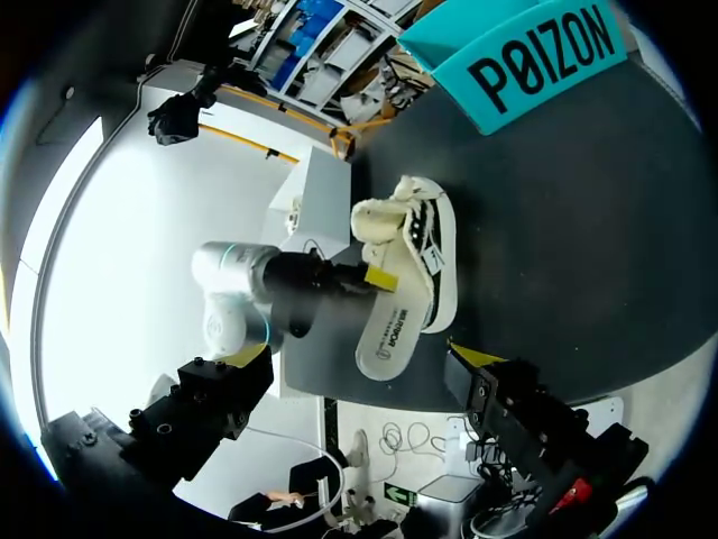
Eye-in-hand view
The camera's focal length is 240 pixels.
1. In this photo, does the spot at (402, 350) lie less than 50 centimetres from the point the shot was taken from? True or false?
true
2. Now determine: the spot at (237, 366) or the spot at (463, 245), which is farther from the camera?
spot at (463, 245)
3. Identify whichever of the spot at (232, 83) and the spot at (433, 226) lies farther from the camera.
spot at (232, 83)
4. Checking: how far is the spot at (292, 353) from my camera right now (centimeters)? Roughly is fine. Digits only.
71
5. the depth at the spot at (196, 309) (centimeters)? Roughly is fine. Digits only.
129
